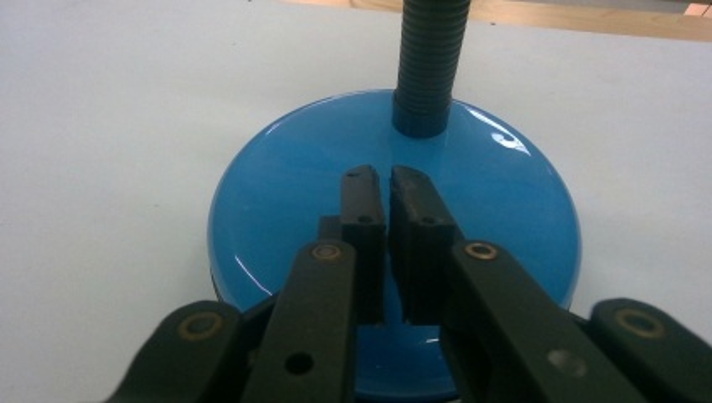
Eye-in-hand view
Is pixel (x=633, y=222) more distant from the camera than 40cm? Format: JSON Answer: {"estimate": false}
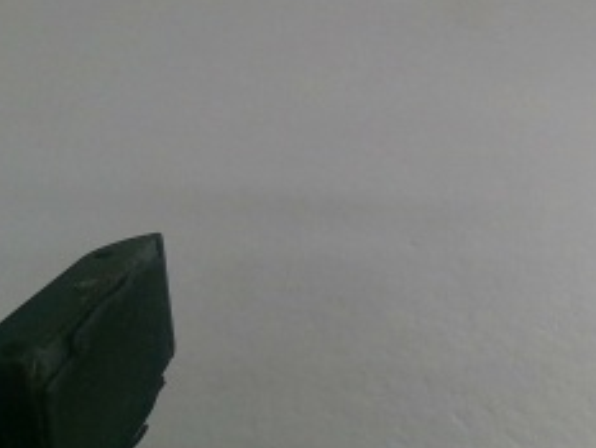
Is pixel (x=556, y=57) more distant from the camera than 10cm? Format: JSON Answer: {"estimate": true}
